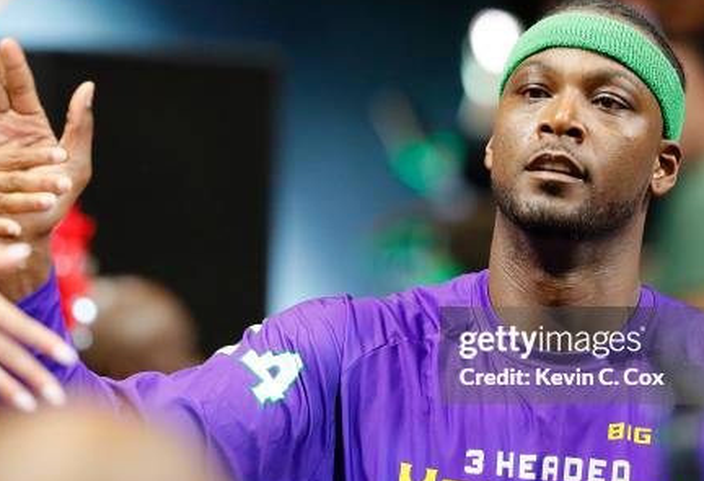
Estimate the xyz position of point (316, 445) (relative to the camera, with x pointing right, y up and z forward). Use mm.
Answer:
(-70, -413, 6189)

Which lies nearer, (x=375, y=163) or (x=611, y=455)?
(x=611, y=455)

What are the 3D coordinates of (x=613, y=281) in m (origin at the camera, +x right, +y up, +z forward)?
(0.56, -0.09, 6.55)

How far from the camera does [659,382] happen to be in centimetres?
631

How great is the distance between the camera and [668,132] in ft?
21.9

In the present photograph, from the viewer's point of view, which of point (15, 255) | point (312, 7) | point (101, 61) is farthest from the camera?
point (312, 7)

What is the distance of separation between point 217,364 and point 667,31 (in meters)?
4.83

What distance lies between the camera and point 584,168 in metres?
6.32

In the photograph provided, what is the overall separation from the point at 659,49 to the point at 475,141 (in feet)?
17.1

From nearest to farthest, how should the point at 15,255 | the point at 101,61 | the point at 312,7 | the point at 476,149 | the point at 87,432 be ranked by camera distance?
the point at 87,432 → the point at 15,255 → the point at 101,61 → the point at 476,149 → the point at 312,7

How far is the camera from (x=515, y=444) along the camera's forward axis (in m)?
6.15

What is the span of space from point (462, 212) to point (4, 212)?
5110 mm

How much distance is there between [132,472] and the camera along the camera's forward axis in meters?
3.27

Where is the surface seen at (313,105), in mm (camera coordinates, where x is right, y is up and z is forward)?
(-167, 588, 13390)

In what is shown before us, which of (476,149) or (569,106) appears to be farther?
(476,149)

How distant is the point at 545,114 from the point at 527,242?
0.28 metres

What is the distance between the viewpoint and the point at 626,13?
21.7 feet

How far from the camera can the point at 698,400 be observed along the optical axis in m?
4.97

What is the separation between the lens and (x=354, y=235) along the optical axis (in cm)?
1301

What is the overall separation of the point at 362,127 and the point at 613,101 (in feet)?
23.2

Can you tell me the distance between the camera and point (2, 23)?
1070cm

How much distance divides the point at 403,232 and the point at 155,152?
297 cm

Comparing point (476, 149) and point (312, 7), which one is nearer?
point (476, 149)
